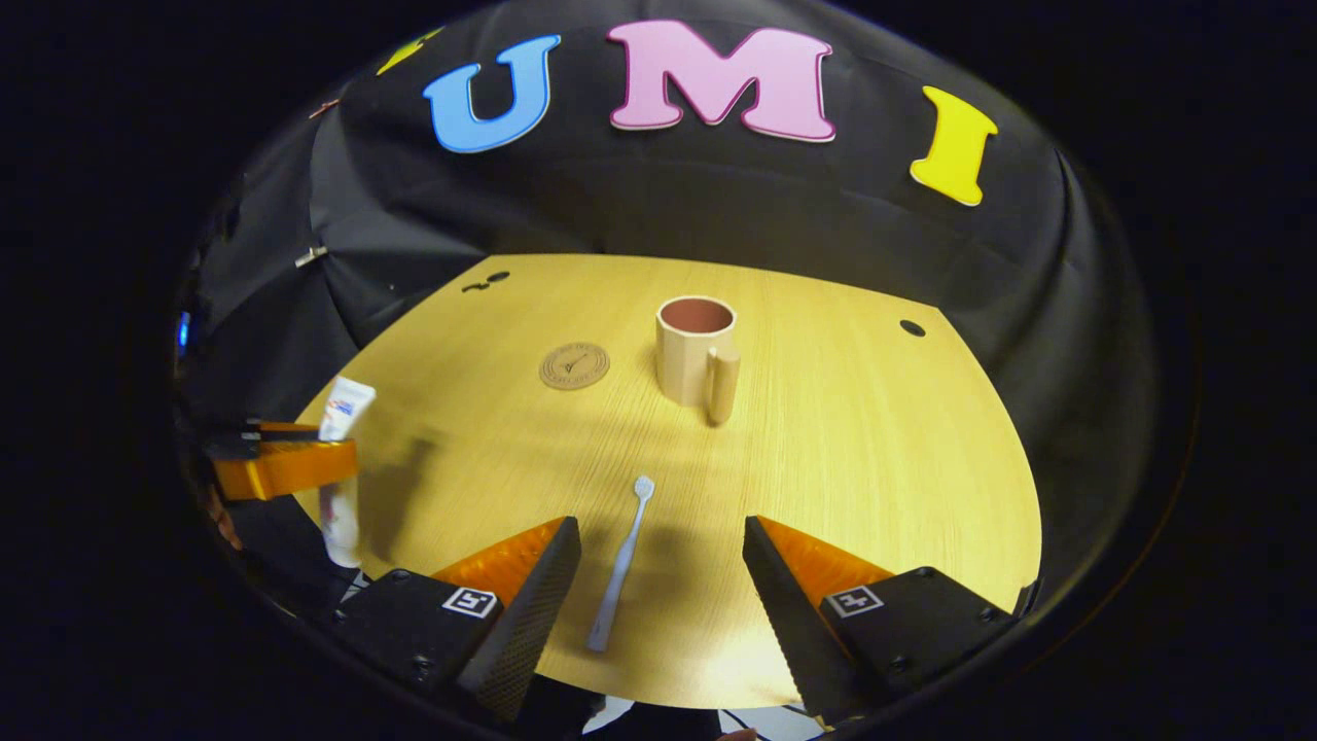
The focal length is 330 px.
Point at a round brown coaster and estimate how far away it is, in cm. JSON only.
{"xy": [574, 365], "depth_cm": 40.5}
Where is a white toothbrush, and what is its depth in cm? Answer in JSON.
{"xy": [620, 561], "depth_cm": 21.8}
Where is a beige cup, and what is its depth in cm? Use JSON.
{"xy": [696, 350], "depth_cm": 29.4}
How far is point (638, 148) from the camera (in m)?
0.428
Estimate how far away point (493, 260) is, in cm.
73.6
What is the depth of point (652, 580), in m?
0.207
